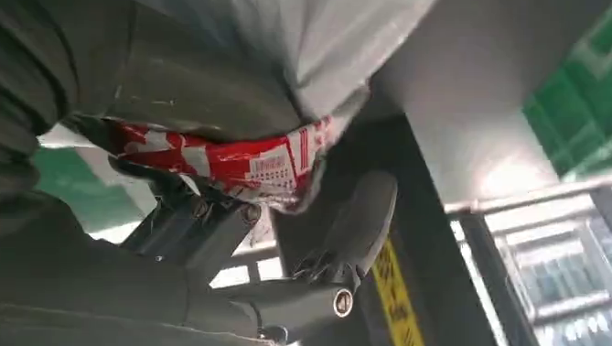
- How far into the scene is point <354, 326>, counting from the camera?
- 28.9cm
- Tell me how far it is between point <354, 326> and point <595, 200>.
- 389.8cm
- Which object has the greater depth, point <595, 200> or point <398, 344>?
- Point <595, 200>
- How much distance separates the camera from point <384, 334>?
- 28.7cm
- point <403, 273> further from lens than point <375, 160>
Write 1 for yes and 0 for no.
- 0
